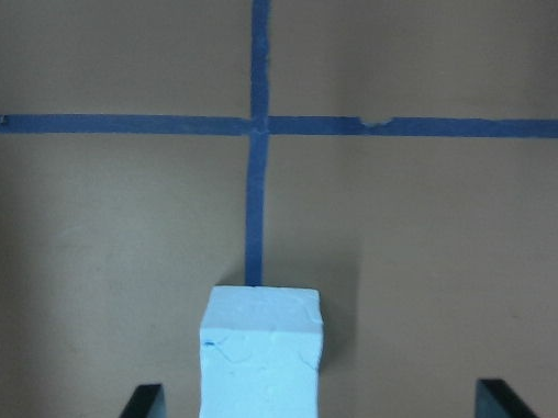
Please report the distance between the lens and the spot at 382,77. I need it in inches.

10.5in

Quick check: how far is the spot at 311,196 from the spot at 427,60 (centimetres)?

9.4cm

